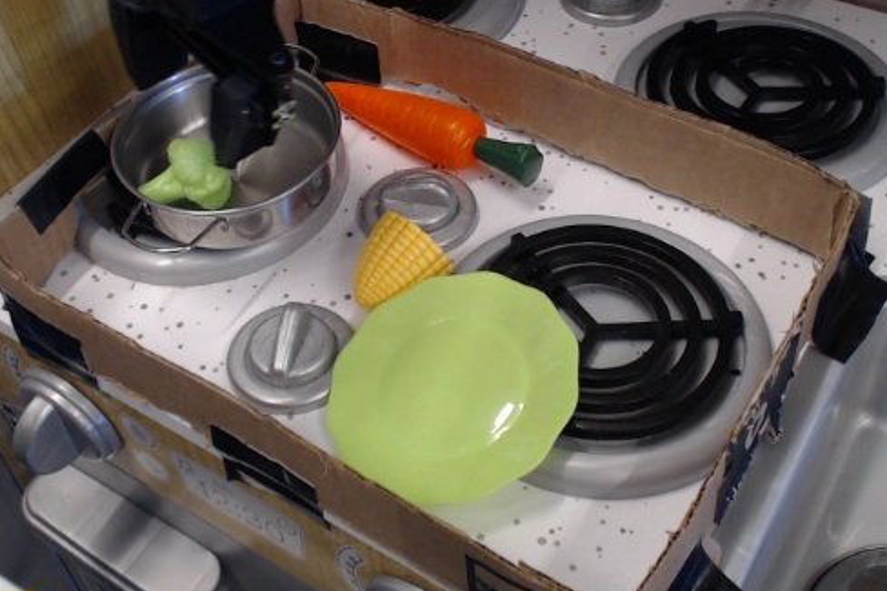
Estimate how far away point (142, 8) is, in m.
0.430
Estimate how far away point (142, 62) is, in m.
0.452
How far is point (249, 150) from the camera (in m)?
0.445
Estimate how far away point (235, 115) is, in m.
0.406
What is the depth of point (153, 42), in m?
0.449
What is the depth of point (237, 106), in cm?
40.2
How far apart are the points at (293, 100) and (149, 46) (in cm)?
8.0
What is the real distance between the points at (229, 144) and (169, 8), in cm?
5.6
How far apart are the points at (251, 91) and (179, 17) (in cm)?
3.7
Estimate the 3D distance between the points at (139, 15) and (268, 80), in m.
0.065
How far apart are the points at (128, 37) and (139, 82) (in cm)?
2.7
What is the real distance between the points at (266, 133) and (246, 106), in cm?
4.2
